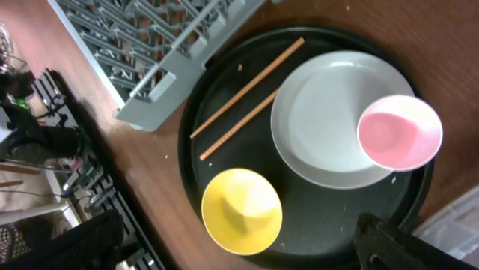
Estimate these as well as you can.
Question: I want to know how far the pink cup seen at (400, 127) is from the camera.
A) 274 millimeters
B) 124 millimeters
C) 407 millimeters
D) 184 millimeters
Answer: A

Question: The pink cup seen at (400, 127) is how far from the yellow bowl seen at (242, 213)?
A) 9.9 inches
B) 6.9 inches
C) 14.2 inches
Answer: A

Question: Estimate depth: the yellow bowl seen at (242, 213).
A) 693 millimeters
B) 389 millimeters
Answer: B

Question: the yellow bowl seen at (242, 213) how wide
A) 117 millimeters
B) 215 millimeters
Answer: A

